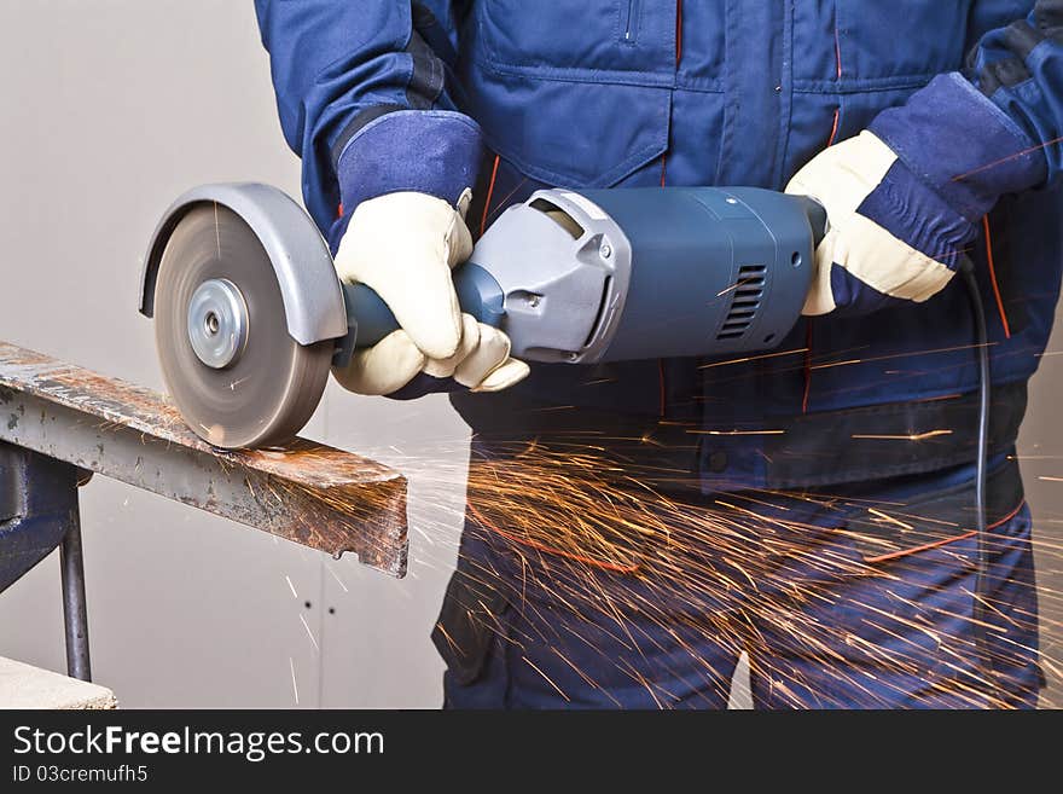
* **longest side of the angle grinder:** 0.4 m
